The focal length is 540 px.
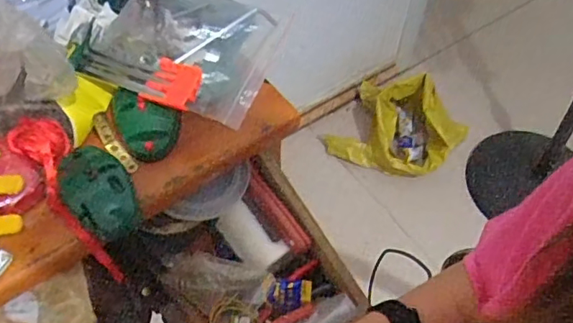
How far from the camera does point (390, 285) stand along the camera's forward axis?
135.8cm

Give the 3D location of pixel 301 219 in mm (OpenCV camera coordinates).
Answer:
(19, 72, 667)

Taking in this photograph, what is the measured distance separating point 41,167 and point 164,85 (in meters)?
0.146

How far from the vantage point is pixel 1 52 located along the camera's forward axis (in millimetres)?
484

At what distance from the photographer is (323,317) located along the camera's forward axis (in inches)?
23.84

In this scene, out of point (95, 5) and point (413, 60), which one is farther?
point (413, 60)

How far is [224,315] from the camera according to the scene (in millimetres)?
646

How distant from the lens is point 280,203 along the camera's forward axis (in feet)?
2.208

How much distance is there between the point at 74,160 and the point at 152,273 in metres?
0.189

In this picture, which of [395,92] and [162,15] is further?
[395,92]

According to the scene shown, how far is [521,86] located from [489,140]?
1.354ft

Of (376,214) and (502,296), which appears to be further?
(376,214)

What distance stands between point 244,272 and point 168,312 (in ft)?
0.350

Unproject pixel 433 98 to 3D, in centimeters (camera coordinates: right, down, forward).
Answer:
(41.1, -17.4, 147.7)

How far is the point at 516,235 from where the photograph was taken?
0.396 meters

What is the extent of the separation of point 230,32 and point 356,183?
959 millimetres

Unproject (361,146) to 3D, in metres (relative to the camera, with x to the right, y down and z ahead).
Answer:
(0.212, -0.043, 1.511)

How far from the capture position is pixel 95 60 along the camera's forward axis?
602 millimetres

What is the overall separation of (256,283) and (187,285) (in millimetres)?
89

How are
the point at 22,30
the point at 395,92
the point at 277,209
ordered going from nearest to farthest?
1. the point at 22,30
2. the point at 277,209
3. the point at 395,92

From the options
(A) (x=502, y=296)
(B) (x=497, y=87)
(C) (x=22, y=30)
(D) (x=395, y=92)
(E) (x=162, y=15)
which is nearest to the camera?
(A) (x=502, y=296)

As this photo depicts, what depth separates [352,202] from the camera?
147.5cm

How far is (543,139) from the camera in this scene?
144.6 centimetres
